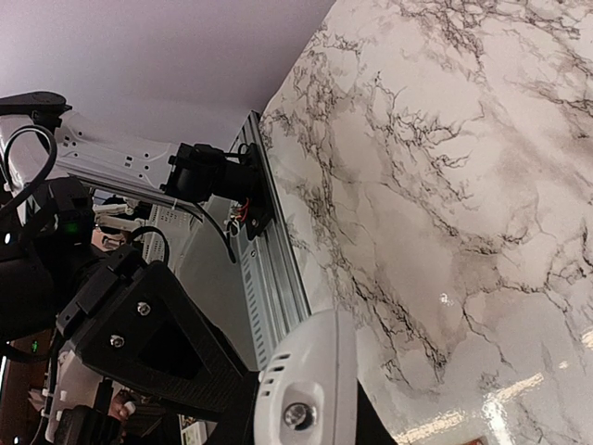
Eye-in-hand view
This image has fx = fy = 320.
(1) Depth to the spot at (340,48), please.
Solution: 41.4 cm
(2) does the spot at (364,184) sit closer to the lens than the spot at (296,360) does
Solution: no
(3) For the log: distance between the spot at (364,184) and the spot at (340,48)?
Solution: 23.5 cm
(4) Distance of the spot at (314,205) from the lens?
Solution: 38.1 cm
(5) Guess how far the spot at (91,310) is from the lens.
Solution: 13.5 cm
